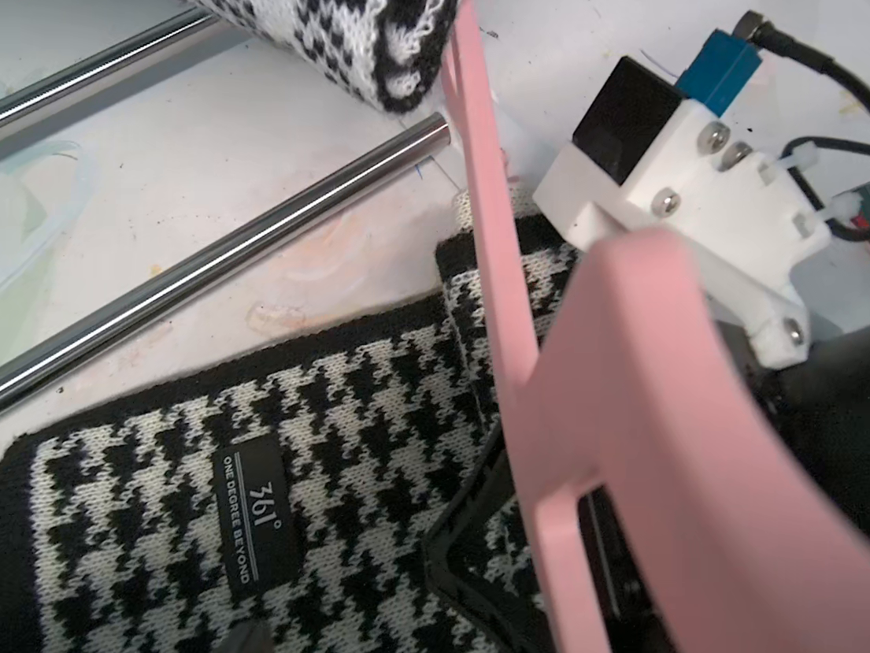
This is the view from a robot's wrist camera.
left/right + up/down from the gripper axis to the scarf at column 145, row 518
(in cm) 13.1 centimetres left, then 8.1 centimetres down.
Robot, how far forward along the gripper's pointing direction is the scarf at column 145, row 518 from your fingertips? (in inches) 3.9 inches.
